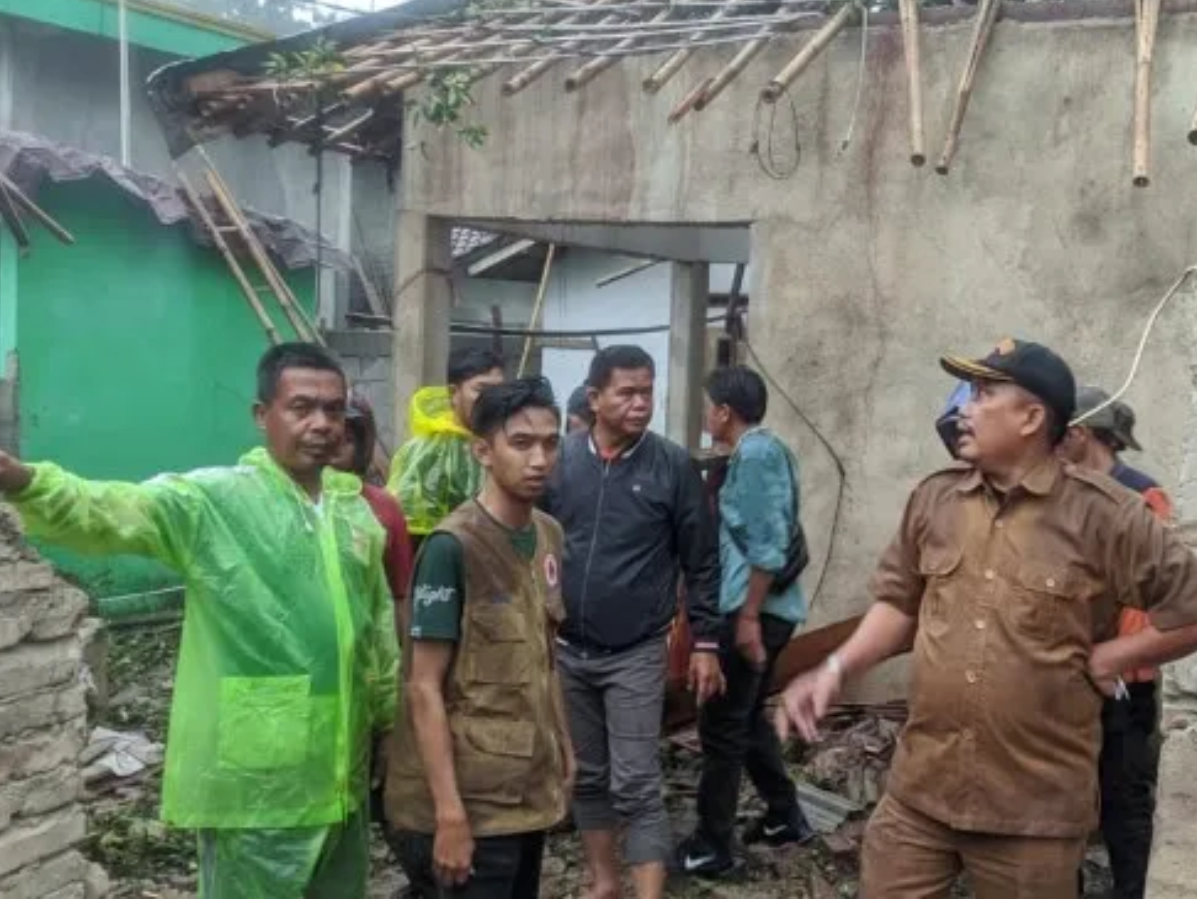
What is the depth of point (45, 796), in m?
3.30
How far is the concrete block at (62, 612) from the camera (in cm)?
329.7
